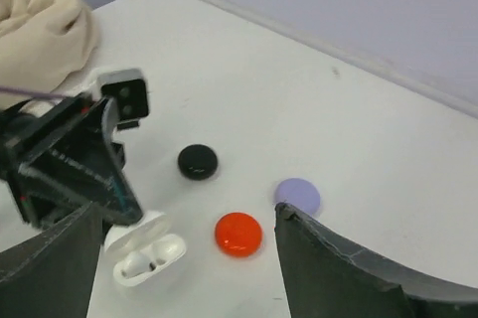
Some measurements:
### Please tell me the depth of the lilac disc seen at (295, 192) as seen from the camera. Reply in plain English.
42.3cm.

### Which is in closer range of the fingertips, the white earbud seen at (136, 264) or the red disc seen at (238, 230)? Reply in plain English.
The white earbud.

### Camera view: the lilac disc seen at (295, 192) left or right of the gripper? Reply in plain English.
Should be right.

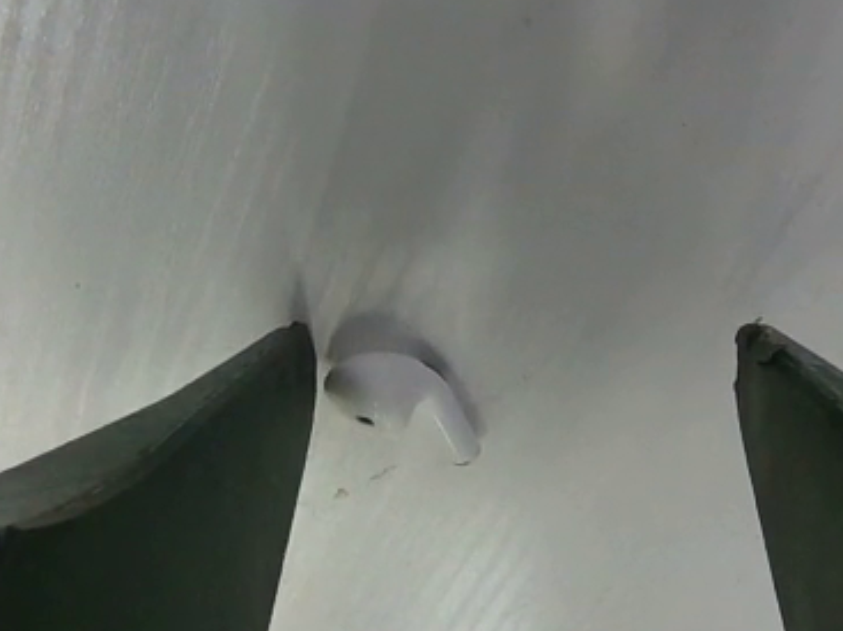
### Please tell me the depth of the white earbud seen at (380, 388) as seen from the camera. Reply in plain English.
15.8cm.

### Camera view: the white earbud seen at (380, 388) left or right of the gripper? Reply in plain English.
Should be left.

